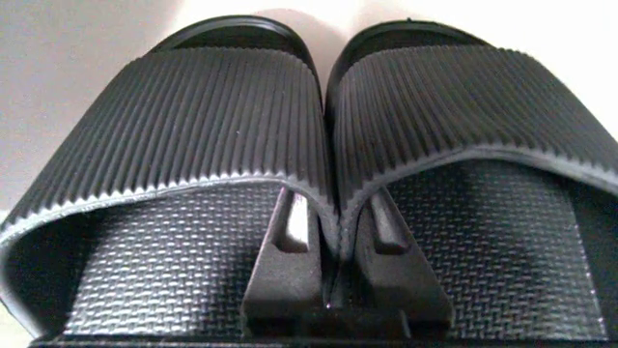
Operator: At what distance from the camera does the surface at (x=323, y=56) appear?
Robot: 23.6 cm
